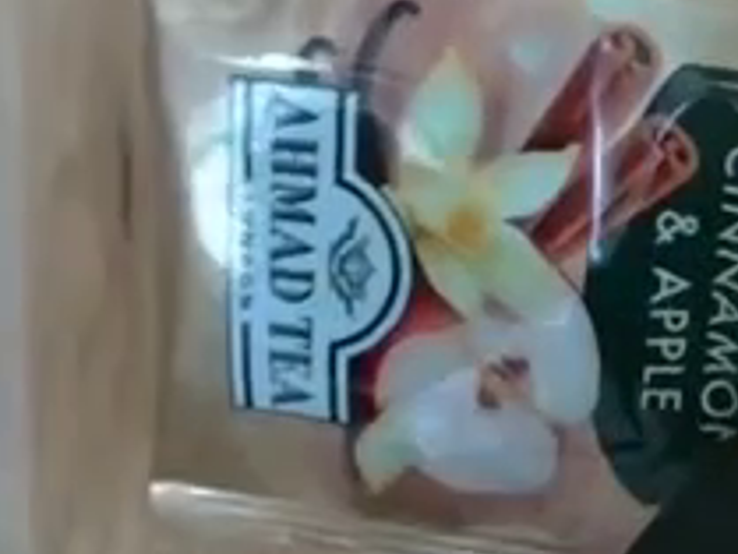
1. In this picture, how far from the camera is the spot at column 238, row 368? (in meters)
~0.117 m
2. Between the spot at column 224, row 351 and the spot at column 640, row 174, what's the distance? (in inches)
~1.8 in
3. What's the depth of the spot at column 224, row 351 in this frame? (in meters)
~0.117 m
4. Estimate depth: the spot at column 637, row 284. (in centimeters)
~10.1 cm
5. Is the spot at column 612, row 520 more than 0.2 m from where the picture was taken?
no
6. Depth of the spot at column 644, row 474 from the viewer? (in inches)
~4.2 in
